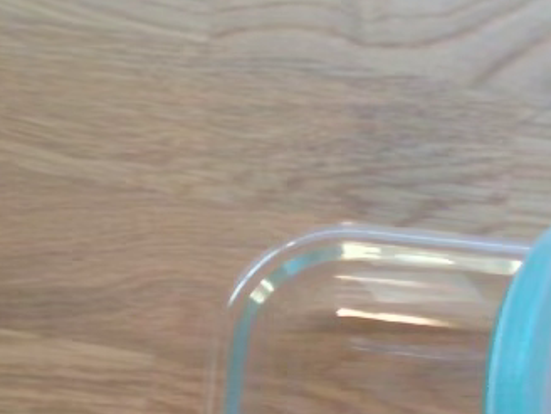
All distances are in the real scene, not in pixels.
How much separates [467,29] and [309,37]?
51mm

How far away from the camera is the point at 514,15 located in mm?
324

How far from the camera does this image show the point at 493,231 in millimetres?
313

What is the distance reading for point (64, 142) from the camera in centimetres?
31.9

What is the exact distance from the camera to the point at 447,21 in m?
0.325

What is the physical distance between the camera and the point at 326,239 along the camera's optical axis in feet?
1.027

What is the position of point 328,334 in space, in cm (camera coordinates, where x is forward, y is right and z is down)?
(30.8, 1.6, 3.9)

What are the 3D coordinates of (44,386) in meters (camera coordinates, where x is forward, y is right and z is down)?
(0.306, -0.070, 0.054)

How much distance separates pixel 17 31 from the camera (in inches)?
12.83

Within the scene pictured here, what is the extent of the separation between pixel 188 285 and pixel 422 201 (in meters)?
0.077

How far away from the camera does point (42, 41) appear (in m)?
0.325

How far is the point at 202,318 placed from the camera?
1.015ft

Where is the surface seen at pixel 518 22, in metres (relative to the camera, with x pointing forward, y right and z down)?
(0.324, 0.077, -0.059)

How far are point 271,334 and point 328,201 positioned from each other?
45 mm

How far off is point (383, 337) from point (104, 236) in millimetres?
92

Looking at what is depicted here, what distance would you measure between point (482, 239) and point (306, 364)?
66mm

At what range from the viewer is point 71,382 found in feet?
1.005

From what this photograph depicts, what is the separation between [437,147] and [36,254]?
13.0 cm
